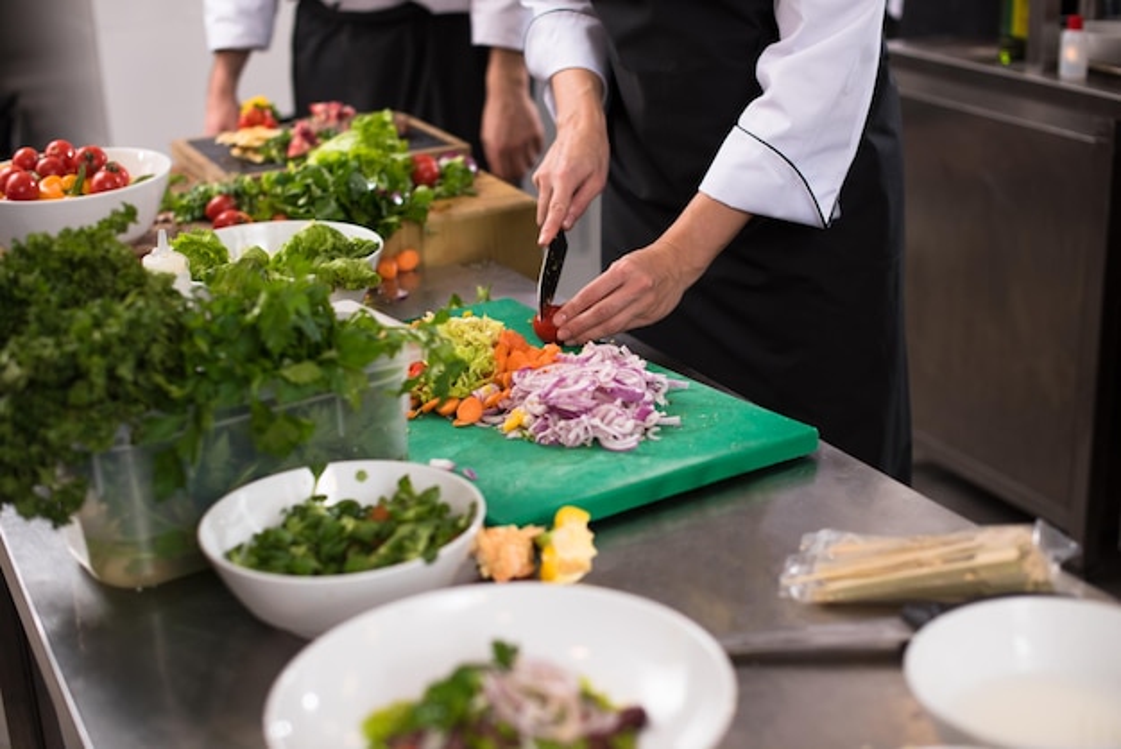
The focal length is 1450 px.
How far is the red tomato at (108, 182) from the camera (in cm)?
212.9
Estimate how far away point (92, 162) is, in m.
2.184
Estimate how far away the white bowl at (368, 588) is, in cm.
120.1
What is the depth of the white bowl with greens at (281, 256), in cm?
195.1
